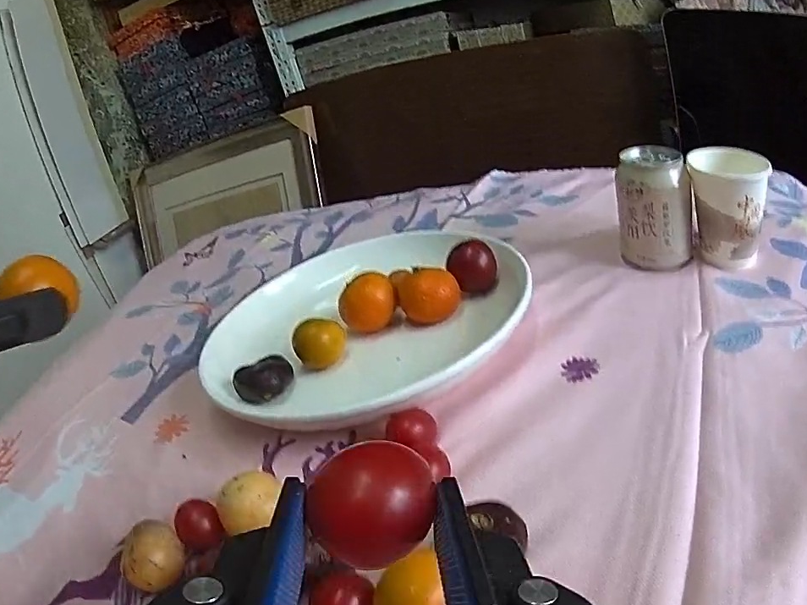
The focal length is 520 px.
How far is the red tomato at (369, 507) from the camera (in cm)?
11.9
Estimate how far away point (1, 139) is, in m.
1.070
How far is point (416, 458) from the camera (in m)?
0.118
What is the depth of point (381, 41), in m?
1.090
